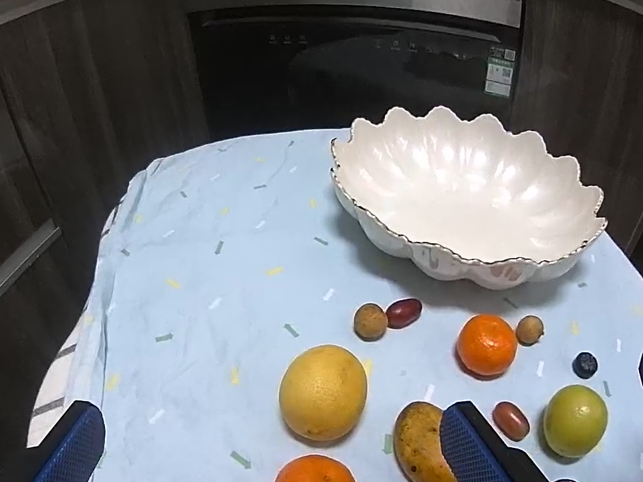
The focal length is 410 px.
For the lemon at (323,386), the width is 5.2 centimeters.
